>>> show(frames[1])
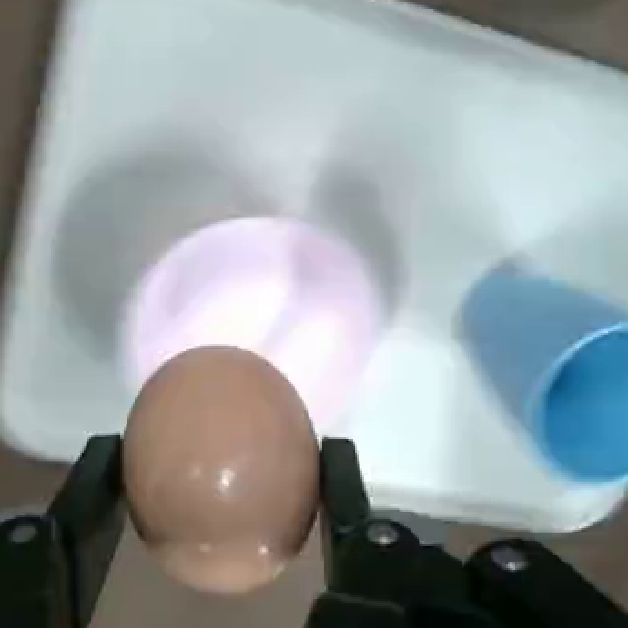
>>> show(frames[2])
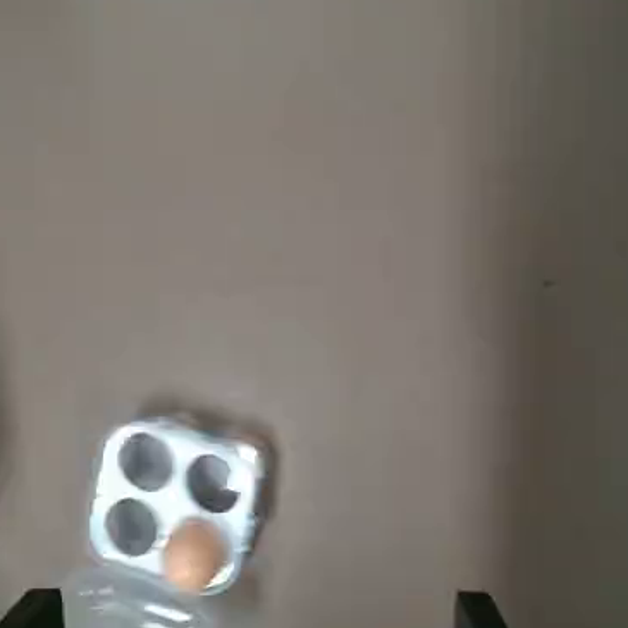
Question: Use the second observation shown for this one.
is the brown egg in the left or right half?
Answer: left

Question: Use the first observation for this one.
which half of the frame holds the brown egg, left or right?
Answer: left

